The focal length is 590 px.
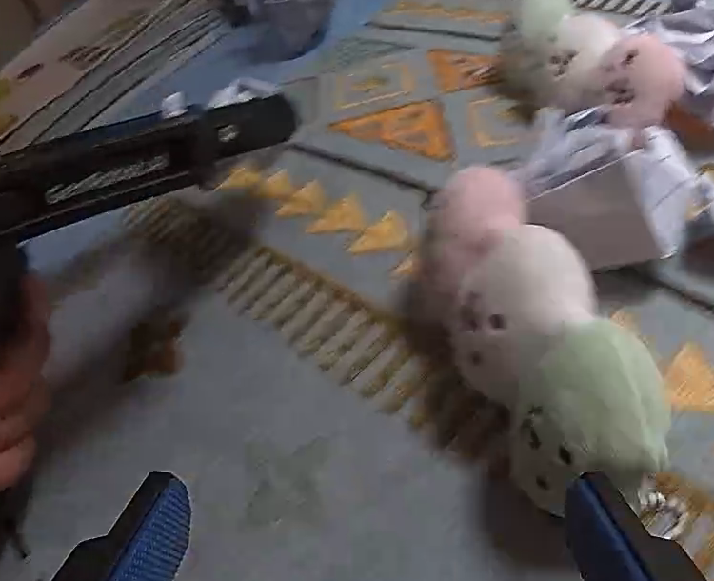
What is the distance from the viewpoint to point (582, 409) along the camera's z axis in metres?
0.114

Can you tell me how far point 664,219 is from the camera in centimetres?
15.8

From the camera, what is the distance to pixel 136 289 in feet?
0.888

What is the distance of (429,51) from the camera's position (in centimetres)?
32.9

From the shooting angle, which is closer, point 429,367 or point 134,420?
point 429,367

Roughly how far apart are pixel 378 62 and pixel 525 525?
0.929 feet

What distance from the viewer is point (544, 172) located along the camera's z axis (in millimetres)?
175

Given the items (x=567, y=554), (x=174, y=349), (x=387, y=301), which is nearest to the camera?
(x=567, y=554)

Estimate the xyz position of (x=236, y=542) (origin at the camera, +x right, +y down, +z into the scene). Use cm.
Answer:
(-3.8, 7.8, 16.8)

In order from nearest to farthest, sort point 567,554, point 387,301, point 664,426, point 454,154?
point 664,426 < point 567,554 < point 387,301 < point 454,154

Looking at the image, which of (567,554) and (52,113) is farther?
(52,113)

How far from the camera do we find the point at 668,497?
132 mm

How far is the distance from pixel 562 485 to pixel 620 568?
0.137ft

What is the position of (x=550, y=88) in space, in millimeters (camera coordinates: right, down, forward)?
(81, -86, 228)

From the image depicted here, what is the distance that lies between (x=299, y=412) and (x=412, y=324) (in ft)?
0.160

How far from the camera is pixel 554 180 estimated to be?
0.170 meters

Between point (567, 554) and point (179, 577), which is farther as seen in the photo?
point (179, 577)

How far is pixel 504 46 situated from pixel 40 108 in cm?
34.9

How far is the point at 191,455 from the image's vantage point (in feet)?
0.641

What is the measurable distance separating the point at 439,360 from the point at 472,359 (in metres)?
0.038

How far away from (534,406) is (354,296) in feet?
0.345

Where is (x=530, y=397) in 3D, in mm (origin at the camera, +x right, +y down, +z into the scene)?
(38, 23, 124)

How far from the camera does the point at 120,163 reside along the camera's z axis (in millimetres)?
142
